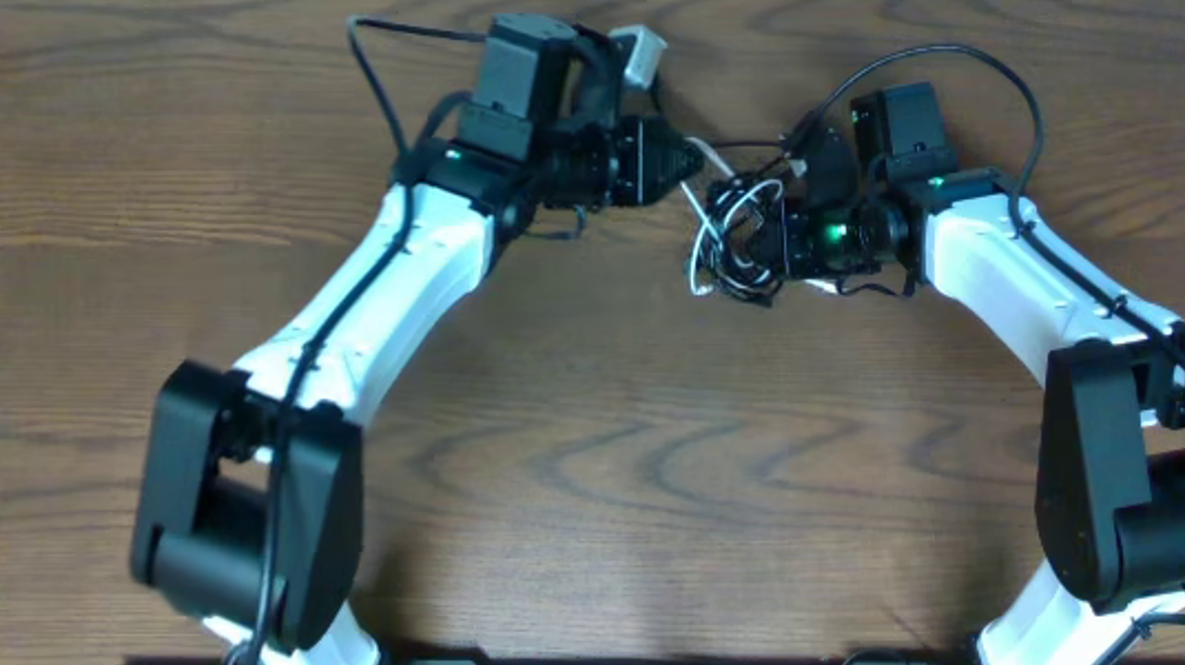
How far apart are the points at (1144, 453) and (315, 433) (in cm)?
37.6
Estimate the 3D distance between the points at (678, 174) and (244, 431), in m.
0.406
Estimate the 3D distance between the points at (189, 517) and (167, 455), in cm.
3.1
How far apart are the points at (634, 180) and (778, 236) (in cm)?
22.7
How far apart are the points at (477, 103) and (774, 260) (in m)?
0.304
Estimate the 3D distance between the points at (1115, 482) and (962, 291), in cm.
18.3
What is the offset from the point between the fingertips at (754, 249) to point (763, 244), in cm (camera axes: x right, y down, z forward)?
0.7, -0.4, -0.6
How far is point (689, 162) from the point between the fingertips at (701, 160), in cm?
1.4
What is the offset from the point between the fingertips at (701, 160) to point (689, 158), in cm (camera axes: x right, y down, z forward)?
-1.0, 0.0, -1.0
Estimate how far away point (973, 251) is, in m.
0.599
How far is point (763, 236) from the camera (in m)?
0.885
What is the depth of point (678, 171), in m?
0.778
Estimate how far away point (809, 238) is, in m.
0.811
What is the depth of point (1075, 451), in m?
0.472
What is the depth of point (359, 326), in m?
0.503
